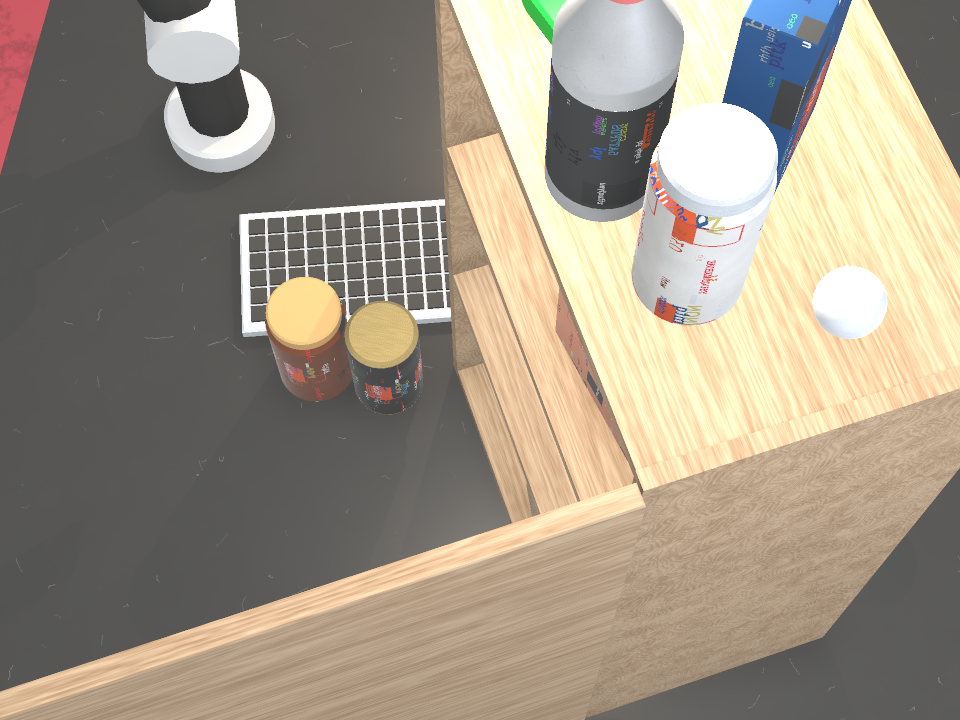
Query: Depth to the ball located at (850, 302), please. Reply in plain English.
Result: Maybe 0.84 metres.
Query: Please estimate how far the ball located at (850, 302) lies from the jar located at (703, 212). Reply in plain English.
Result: About 0.13 metres.
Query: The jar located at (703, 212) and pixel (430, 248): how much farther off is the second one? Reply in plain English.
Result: Pixel (430, 248) is 0.83 metres farther back.
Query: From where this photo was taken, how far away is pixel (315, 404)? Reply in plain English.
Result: Estimated at 1.54 metres.
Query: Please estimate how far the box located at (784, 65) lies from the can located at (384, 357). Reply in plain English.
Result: They're about 0.72 metres apart.
